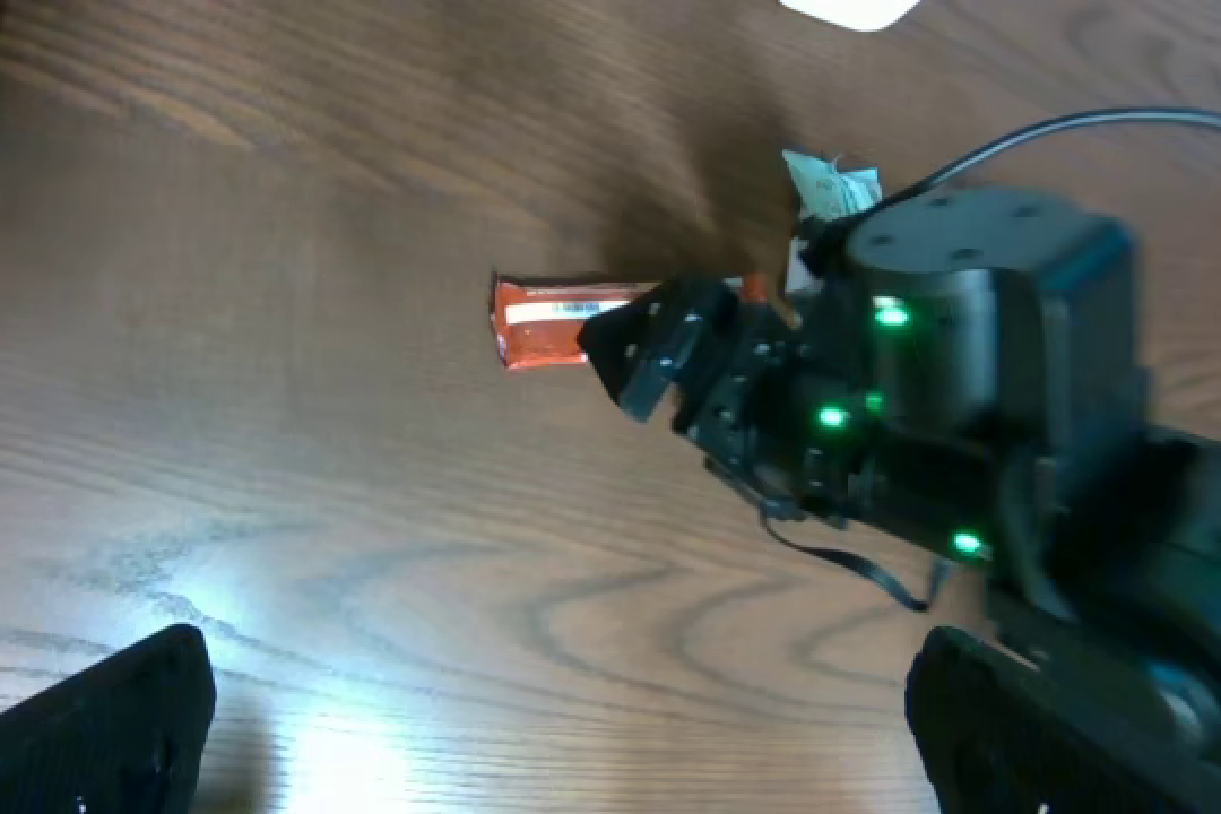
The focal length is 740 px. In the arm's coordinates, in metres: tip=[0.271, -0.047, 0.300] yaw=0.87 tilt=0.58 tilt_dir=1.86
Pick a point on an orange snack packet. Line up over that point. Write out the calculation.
Orange snack packet: pixel (541, 313)
Spot straight below the gripper: (351, 479)
Offset right in the image ≈ 0.100 m
Offset up in the image ≈ 0.092 m
Image right, in the arm's axes = (cos(yaw), sin(yaw)) = (cos(0.87), sin(0.87)) = (0.645, 0.764)
Image up, in the arm's axes = (-sin(yaw), cos(yaw)) = (-0.764, 0.645)
Move = offset right × image right + offset up × image up = 0.100 × (0.645, 0.764) + 0.092 × (-0.764, 0.645) = (-0.006, 0.136) m
New position = tip + move = (0.271, -0.047) + (-0.006, 0.136) = (0.265, 0.089) m
Distance to move = √((-0.006)² + 0.136²) = 0.136 m
Lined up before moving (within 0.02 m)? 0.136 ≥ 0.02, so no
